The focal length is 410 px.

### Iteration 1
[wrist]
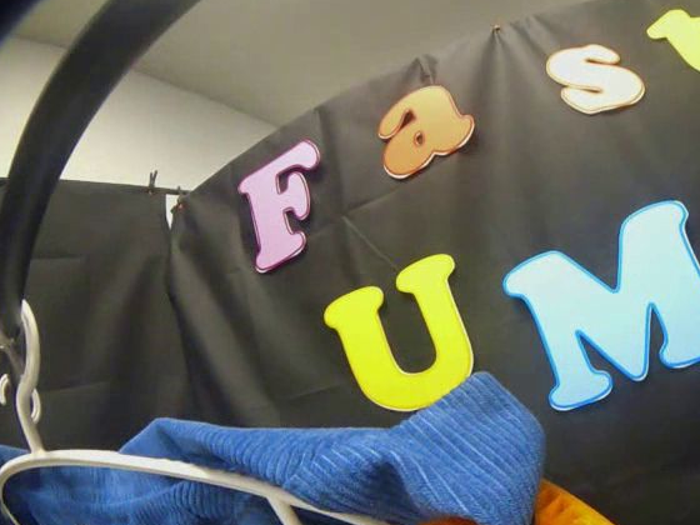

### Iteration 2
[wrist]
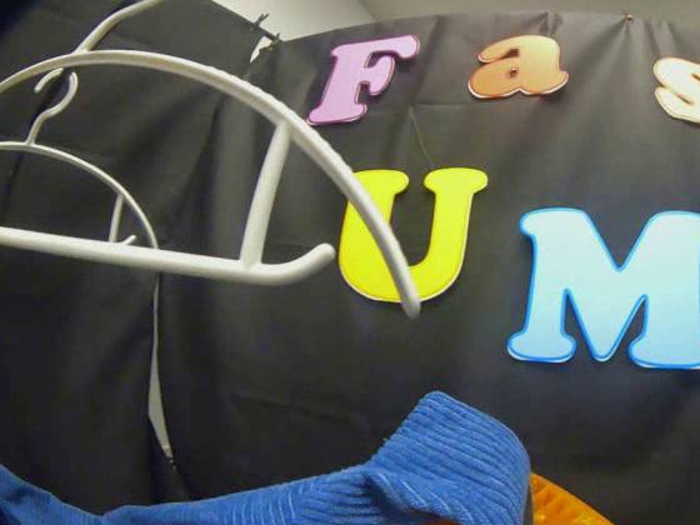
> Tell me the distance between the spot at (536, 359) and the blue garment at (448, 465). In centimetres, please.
54.9 cm
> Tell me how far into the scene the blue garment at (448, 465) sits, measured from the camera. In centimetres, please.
10.0 cm
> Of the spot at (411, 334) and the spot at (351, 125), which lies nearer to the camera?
the spot at (411, 334)
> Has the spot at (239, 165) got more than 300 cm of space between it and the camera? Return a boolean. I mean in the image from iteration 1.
false
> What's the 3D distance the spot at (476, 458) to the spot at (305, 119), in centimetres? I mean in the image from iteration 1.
119.7 cm
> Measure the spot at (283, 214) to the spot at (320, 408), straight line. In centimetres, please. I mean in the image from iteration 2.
49.0 cm
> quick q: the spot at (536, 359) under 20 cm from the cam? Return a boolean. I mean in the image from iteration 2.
false
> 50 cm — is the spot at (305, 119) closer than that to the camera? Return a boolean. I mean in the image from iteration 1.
false
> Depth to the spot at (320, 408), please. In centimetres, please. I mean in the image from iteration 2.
71.3 cm
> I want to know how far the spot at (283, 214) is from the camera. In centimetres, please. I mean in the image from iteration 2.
93.8 cm
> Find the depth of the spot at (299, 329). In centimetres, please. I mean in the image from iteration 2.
79.2 cm
